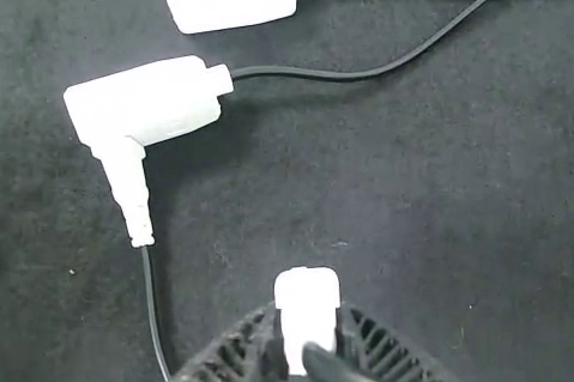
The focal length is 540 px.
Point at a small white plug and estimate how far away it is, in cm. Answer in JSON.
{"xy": [304, 302], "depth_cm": 12.6}
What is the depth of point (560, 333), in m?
0.217
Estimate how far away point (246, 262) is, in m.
0.208
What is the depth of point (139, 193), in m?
0.195
